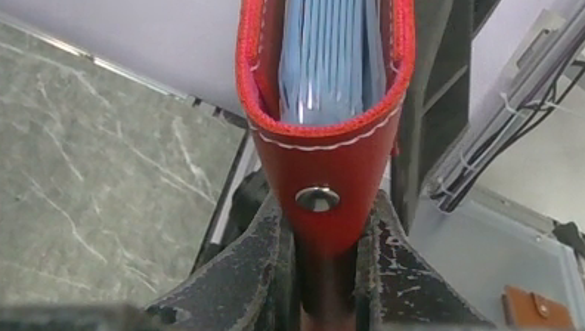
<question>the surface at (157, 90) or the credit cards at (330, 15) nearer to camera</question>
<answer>credit cards at (330, 15)</answer>
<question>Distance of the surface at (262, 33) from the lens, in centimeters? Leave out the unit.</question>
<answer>10.2</answer>
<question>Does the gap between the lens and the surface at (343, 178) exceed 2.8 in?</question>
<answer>yes</answer>
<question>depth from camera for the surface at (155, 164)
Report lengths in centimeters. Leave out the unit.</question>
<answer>75.3</answer>
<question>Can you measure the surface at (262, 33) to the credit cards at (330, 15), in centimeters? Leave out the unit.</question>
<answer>1.4</answer>
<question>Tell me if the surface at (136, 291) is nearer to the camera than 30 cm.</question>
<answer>no</answer>
